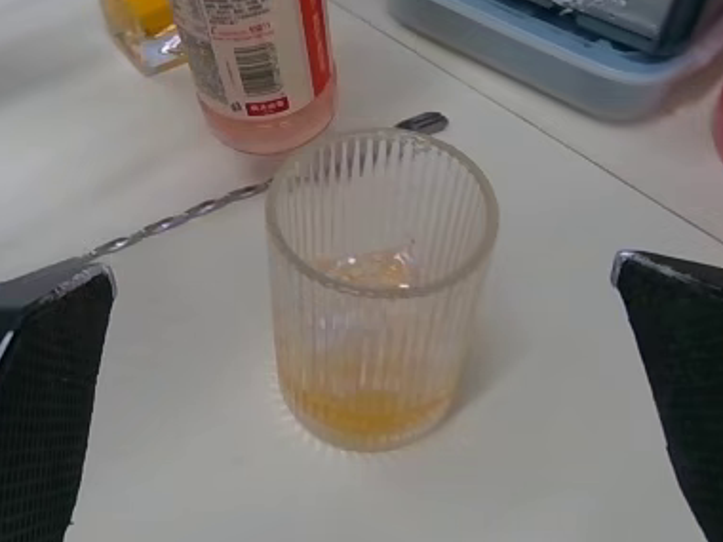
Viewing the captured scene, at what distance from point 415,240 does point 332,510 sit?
0.095 metres

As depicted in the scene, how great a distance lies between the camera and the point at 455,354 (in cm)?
24.1

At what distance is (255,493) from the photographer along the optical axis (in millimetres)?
256

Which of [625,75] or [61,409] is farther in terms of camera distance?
[625,75]

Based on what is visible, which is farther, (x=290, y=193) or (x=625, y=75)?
(x=625, y=75)

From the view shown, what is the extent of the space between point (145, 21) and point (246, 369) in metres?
0.200

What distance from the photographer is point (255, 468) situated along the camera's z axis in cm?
26.2

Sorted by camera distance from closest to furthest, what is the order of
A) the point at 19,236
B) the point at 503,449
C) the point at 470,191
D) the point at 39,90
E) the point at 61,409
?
the point at 61,409, the point at 470,191, the point at 503,449, the point at 19,236, the point at 39,90

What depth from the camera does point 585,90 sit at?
1.223ft

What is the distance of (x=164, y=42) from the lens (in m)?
0.386

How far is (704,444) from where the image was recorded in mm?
87

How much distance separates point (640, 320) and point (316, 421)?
6.79 inches

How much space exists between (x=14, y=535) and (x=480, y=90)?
0.365m

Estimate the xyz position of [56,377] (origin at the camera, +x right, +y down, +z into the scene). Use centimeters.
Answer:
(-3.3, 1.1, 7.8)

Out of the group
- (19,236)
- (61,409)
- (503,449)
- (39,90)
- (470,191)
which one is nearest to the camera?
(61,409)

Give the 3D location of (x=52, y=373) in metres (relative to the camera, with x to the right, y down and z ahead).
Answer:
(-0.033, 0.011, 0.077)

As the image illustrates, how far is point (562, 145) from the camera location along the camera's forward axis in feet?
1.234

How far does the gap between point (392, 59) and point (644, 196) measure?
0.152 m

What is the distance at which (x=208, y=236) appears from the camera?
1.065 ft

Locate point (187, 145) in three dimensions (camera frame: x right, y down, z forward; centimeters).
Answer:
(-8.6, -6.2, 36.0)

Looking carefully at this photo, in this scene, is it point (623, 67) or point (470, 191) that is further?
point (623, 67)

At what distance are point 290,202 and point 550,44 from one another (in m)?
0.203

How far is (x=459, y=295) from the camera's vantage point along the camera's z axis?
0.682 ft
